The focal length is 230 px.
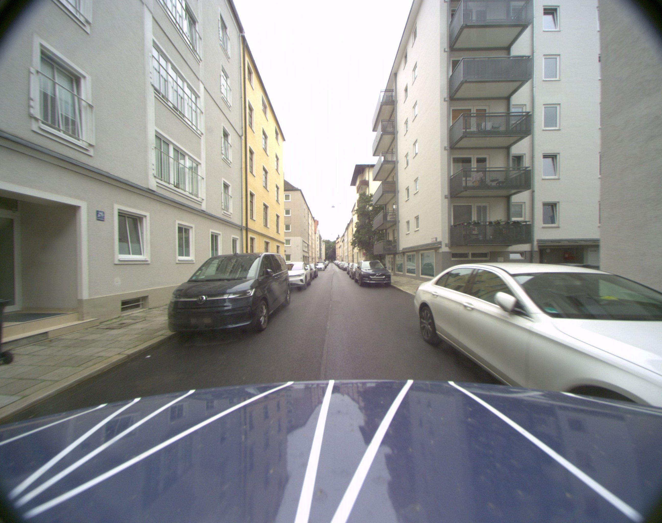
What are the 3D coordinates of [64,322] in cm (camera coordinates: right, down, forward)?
(-592, 128, 513)

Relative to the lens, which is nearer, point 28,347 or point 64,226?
point 28,347

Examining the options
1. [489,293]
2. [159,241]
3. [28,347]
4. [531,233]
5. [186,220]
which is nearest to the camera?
[489,293]

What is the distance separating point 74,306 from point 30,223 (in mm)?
2148

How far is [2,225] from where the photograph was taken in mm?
5130

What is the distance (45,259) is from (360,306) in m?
8.41

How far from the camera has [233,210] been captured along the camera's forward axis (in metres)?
13.7

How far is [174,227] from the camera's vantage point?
27.9 ft

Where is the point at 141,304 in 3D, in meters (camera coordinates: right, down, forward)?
(-5.90, 1.23, 7.18)

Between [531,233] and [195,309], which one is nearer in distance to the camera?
[195,309]

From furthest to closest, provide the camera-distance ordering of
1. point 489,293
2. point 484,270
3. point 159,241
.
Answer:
point 484,270 > point 159,241 > point 489,293

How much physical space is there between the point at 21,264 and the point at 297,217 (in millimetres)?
37743

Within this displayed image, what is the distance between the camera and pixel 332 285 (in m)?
15.6

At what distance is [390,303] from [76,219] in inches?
367

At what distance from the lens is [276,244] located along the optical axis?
78.1ft

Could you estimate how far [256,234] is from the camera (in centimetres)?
1757

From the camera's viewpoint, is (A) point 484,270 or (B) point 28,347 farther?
(A) point 484,270

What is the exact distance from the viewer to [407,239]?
19338mm

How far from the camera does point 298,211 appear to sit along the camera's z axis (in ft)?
138

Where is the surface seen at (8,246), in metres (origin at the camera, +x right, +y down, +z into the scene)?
(-7.25, -0.39, 5.21)

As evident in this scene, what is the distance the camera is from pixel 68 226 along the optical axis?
5.29 meters

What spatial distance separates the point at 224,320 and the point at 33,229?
5.20 metres

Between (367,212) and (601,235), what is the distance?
110 feet
